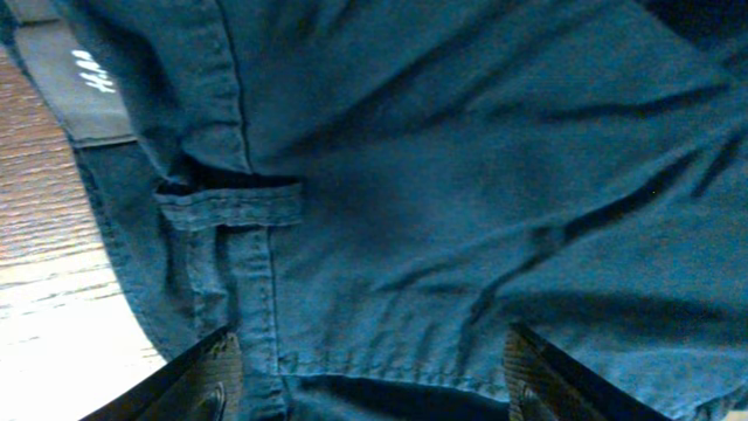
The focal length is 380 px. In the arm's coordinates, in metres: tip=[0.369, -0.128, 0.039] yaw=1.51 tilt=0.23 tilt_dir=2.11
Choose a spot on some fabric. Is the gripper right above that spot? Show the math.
Fabric: at (469, 158)
Where the gripper would land: (348, 260)
Gap right in the picture ≈ 0.044 m
Gap up in the picture ≈ 0.037 m
Picture right, in the arm's axes = (cos(yaw), sin(yaw)) = (cos(1.51), sin(1.51)) = (0.061, 0.998)
Picture up, in the arm's axes = (-sin(yaw), cos(yaw)) = (-0.998, 0.061)
Move = gap right × picture right + gap up × picture up = 0.044 × (0.061, 0.998) + 0.037 × (-0.998, 0.061) = (-0.034, 0.046) m
New position = tip + move = (0.369, -0.128) + (-0.034, 0.046) = (0.335, -0.082) m
Length of the move = √((-0.034)² + 0.046²) = 0.057 m
Lined up (within 0.02 m)? 0.057 ≥ 0.02, so no
